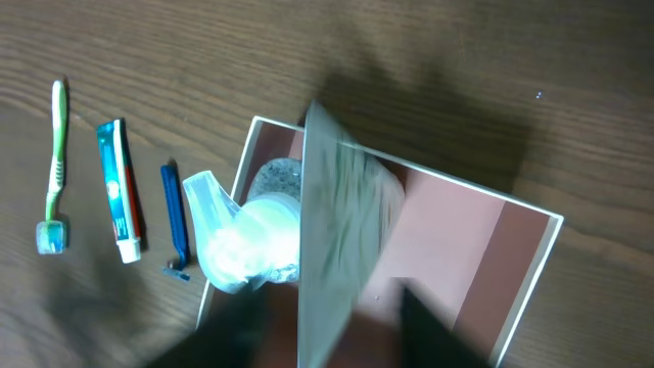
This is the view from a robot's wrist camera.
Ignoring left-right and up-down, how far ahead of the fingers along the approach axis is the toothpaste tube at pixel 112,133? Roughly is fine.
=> about 26 cm
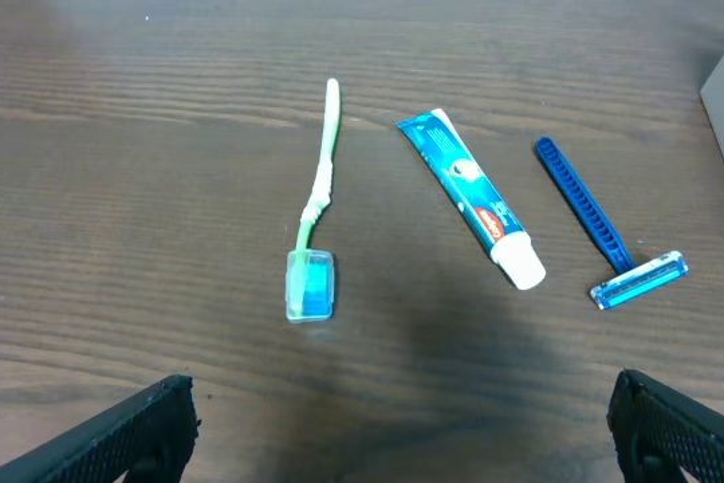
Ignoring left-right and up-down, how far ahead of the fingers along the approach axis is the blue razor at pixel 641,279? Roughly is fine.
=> about 11 cm
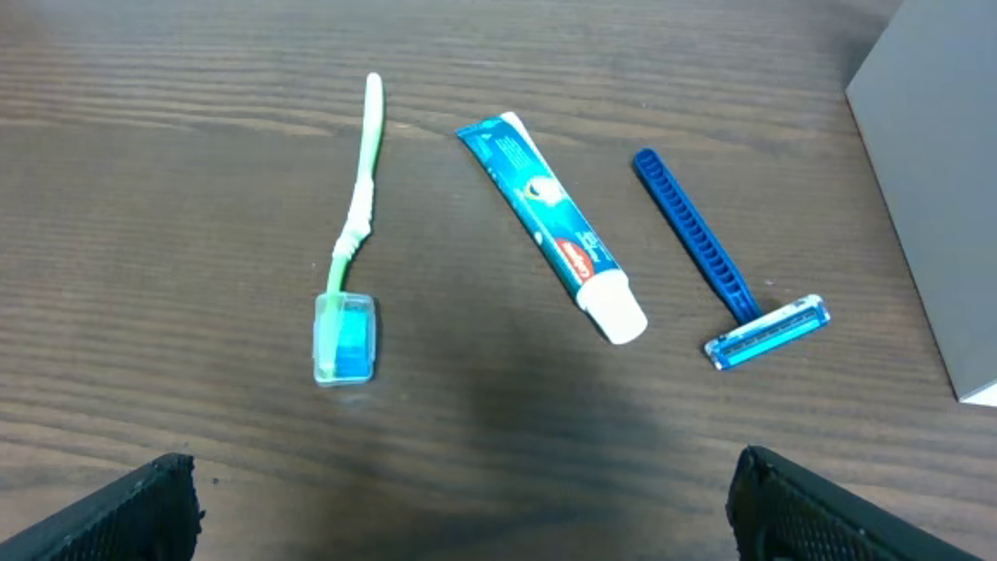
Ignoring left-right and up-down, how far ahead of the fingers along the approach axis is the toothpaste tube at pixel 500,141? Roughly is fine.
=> about 20 cm
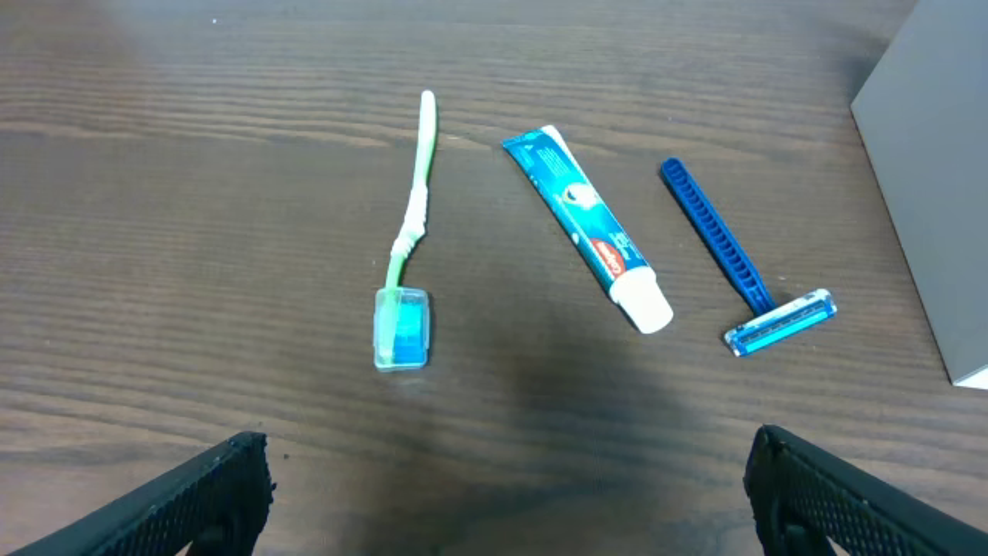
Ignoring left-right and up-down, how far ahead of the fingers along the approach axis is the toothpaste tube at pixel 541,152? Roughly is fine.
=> about 20 cm
